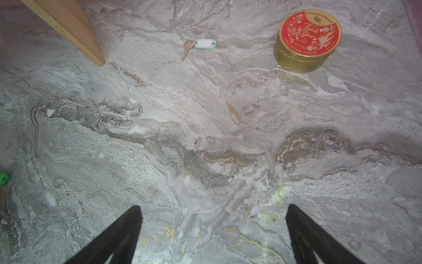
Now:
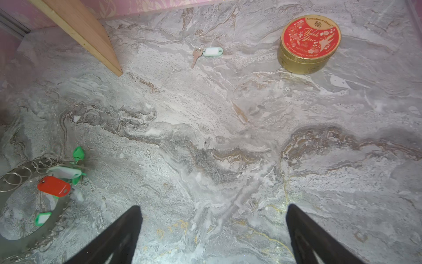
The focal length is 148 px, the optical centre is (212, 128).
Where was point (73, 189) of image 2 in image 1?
[45, 193]
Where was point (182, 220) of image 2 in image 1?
[168, 228]
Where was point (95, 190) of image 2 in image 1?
[70, 194]
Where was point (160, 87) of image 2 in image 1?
[146, 80]
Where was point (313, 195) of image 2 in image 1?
[308, 201]
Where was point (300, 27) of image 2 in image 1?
[299, 21]
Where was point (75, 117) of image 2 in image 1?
[49, 110]
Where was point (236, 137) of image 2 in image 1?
[228, 138]
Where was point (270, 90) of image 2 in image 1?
[265, 88]
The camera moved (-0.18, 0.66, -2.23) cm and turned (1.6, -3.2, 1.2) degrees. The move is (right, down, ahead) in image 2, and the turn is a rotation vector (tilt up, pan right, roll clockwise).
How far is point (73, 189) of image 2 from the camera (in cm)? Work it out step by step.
Match in image 1: (45, 193)
Lens distortion: small, but non-square pixels can throw off triangulation
Estimated depth ~ 31.5 cm
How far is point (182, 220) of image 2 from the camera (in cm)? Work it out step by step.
Match in image 1: (168, 228)
Lens distortion: small, but non-square pixels can throw off triangulation
Estimated depth ~ 25.6 cm
